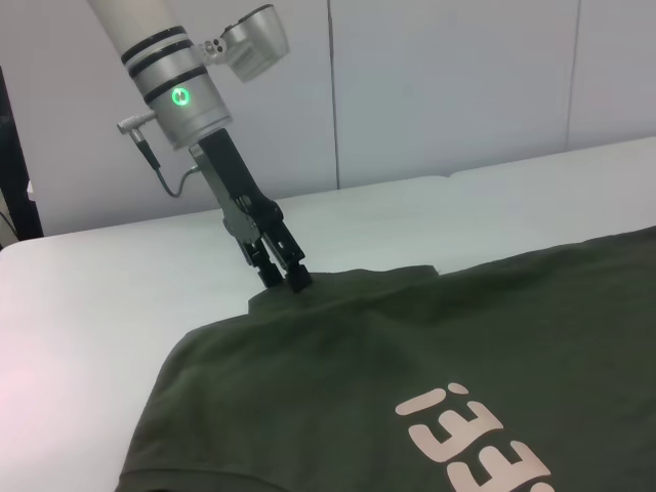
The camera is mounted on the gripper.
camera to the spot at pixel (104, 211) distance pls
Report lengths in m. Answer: It's 0.808 m away.
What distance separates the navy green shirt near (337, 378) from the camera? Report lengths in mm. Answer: Approximately 448 mm.
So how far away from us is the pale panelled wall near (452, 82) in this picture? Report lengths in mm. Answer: Its depth is about 876 mm.
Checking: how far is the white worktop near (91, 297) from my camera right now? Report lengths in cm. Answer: The white worktop near (91, 297) sits about 60.5 cm away.
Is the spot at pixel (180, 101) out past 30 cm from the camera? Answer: Yes
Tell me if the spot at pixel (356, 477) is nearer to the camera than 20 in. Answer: Yes
